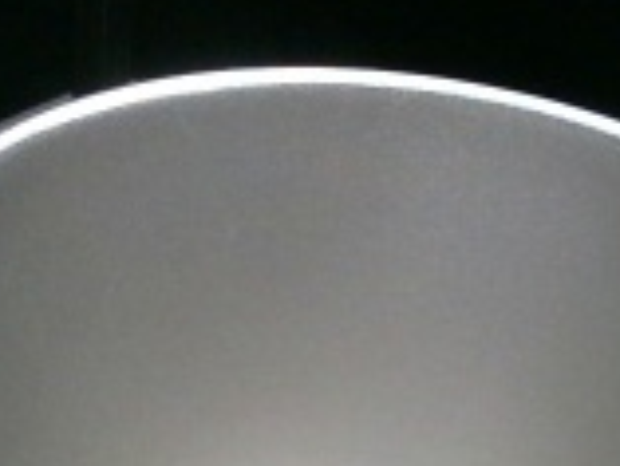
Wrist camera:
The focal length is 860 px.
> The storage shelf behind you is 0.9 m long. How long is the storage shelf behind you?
0.9 m
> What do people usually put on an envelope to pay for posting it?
A postage stamp
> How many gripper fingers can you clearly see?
None
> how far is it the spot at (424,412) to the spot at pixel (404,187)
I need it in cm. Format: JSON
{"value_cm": 2.9}
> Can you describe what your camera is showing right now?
A smooth grey surface fills most of my view, ending in a bright white curved edge. Beyond that edge it is almost completely dark. I can't tell for sure what the object is.
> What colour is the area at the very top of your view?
It is black.
